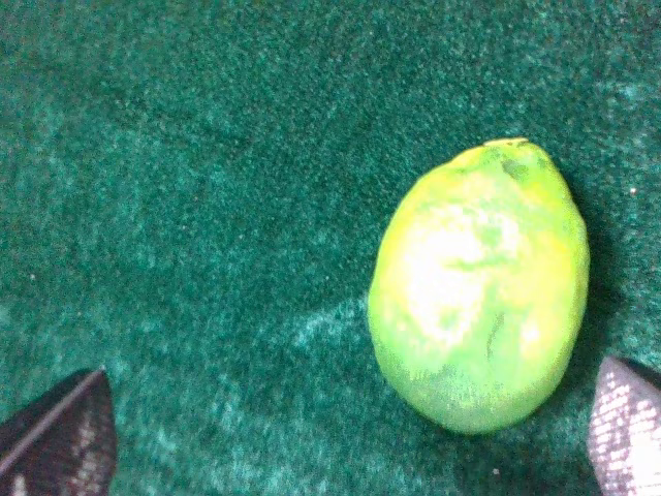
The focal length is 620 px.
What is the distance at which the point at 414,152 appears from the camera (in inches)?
8.56

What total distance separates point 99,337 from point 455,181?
0.172 m

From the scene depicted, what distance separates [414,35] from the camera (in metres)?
0.212

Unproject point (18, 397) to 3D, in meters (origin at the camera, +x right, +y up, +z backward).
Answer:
(-0.137, -0.064, -0.279)

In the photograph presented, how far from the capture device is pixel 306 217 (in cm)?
23.1

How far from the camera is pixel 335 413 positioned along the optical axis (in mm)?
242

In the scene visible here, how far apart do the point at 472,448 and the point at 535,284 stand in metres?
0.098

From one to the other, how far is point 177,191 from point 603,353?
16.6 centimetres

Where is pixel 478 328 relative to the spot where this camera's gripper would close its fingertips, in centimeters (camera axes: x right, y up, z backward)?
(3.3, 1.2, -3.6)

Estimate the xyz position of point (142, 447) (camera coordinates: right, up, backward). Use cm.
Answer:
(-7.9, -8.3, -26.7)

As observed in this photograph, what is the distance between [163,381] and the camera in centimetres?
25.9

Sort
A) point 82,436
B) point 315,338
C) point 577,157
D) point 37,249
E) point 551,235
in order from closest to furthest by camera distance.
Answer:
point 82,436
point 551,235
point 577,157
point 315,338
point 37,249

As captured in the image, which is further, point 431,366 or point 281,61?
point 281,61

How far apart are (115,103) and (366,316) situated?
12.7 cm

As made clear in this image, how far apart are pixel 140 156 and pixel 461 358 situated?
0.151m

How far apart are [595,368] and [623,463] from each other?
0.111 metres

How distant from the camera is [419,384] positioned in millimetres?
170

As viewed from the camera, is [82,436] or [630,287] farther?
[630,287]

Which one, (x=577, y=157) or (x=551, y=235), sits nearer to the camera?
(x=551, y=235)

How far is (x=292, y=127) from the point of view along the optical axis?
8.96 inches

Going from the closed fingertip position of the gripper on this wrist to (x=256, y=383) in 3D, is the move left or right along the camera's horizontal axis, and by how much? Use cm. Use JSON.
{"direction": "left", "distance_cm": 3.3}

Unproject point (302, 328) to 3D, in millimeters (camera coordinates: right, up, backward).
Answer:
(-10, -29, -239)

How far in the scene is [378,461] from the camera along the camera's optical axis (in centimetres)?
24.0

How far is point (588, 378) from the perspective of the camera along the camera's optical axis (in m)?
0.216

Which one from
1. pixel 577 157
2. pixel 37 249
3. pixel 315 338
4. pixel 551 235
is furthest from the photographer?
pixel 37 249

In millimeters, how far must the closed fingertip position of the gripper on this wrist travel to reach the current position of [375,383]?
118

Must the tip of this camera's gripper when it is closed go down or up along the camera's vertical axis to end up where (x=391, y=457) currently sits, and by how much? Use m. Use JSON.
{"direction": "down", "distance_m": 0.047}
